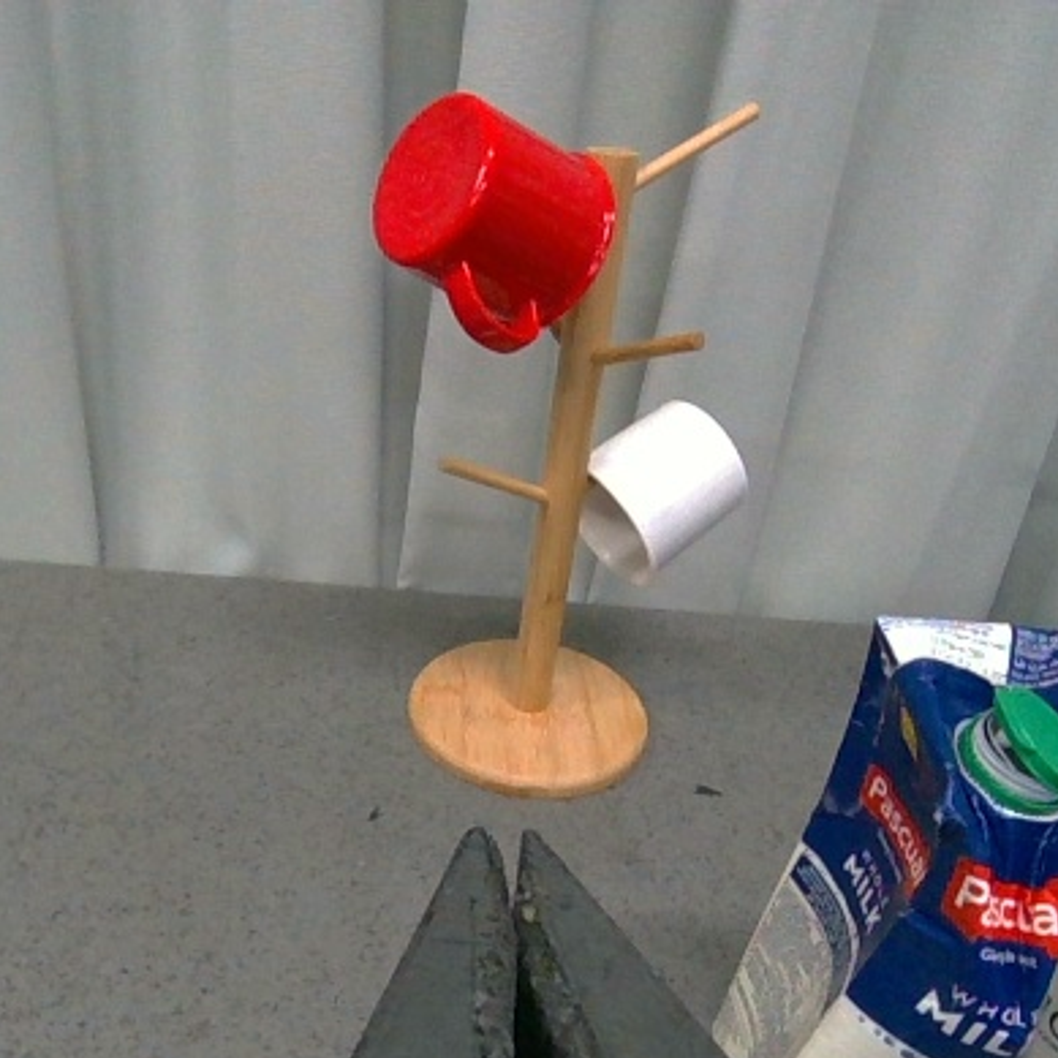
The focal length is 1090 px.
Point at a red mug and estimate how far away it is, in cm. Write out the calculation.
Pixel: (501, 216)
Edges: (408, 127), (580, 293)
Size in the image = √((580 − 408)² + (293 − 127)²) = 239 px
Physical size ≈ 9.1 cm
Depth = focal length × physical size / size in the image = 1090 × 9.1 / 239 = 41.5 cm
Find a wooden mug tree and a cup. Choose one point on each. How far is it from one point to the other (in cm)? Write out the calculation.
Wooden mug tree: pixel (531, 719), depth ≈ 57.8 cm
Cup: pixel (670, 474), depth ≈ 50.6 cm
Gap across the image ≈ 13.0 cm
Depth gap = 57.8 − 50.6 = 7.2 cm
Distance = √(gap across the image² + depth gap²) = √(13.0² + 7.2²) = 14.9 cm
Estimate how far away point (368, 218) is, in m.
0.581
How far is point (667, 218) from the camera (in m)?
0.573
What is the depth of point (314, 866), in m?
0.492
